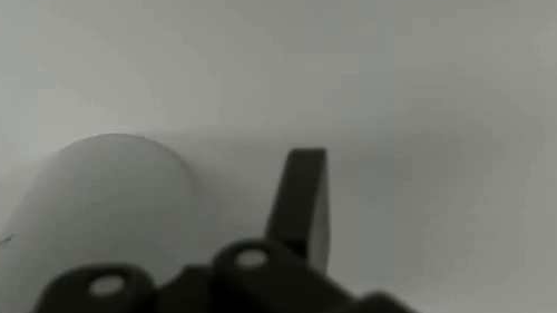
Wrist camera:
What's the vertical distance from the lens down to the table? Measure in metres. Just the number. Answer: 0.325
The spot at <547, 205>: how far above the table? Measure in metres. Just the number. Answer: 0.000
